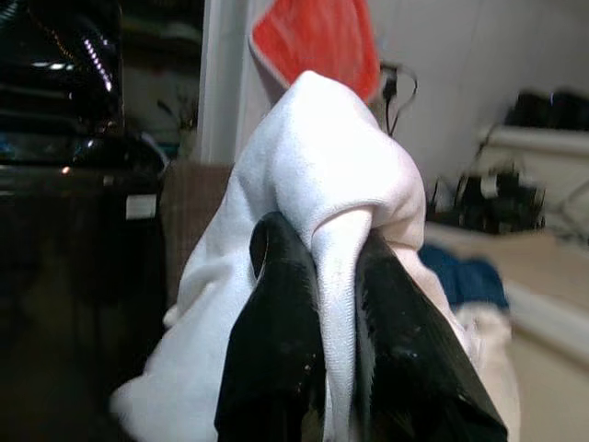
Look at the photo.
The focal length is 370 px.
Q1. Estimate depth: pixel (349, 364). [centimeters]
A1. About 6.6 cm from the camera.

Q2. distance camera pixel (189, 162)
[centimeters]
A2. Maybe 64.4 cm.

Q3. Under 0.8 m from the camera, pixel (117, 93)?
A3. No

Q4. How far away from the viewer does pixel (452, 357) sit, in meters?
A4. I'd estimate 0.058 m.

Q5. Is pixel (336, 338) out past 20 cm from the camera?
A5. No

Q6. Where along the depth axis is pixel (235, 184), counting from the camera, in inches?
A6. 4.9 in.

